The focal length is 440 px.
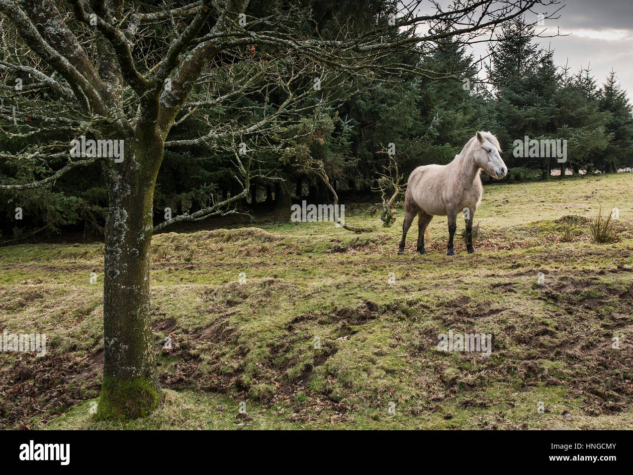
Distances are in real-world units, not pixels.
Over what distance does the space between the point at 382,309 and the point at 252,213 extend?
16709 mm

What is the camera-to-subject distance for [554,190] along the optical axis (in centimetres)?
1988

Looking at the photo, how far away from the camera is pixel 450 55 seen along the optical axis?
602 cm

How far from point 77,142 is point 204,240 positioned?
29.4 feet

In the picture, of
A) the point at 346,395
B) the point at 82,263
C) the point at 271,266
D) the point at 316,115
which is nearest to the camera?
the point at 346,395

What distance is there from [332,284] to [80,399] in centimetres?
392

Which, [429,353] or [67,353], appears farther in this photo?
[67,353]

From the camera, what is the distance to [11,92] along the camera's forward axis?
212 inches

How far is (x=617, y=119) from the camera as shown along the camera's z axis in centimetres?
2968

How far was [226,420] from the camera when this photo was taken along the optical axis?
473 cm

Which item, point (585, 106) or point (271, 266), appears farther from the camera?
point (585, 106)

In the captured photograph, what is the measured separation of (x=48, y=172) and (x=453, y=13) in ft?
51.2

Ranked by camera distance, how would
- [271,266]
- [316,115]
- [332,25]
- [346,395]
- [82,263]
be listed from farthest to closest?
[332,25]
[82,263]
[271,266]
[316,115]
[346,395]

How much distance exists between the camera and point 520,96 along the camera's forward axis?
28.2 metres

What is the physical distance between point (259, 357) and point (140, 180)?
8.85ft

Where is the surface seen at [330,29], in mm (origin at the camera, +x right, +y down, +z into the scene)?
(575, -8583, 18217)

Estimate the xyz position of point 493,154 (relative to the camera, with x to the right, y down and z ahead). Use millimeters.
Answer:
(3315, -1550, 8295)

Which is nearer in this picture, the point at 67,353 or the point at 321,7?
the point at 67,353

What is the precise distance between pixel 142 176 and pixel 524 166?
27.7 metres

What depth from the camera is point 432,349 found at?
5320 mm

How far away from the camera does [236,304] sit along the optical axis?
7.29m

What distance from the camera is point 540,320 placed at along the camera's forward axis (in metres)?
5.39
